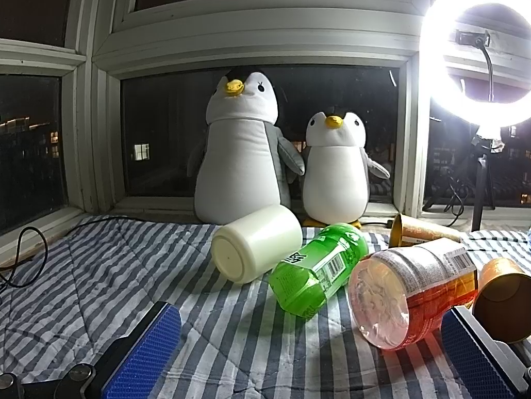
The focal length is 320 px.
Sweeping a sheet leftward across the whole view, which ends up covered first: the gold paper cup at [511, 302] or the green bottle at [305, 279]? the gold paper cup
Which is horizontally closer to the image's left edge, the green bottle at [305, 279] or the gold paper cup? the green bottle
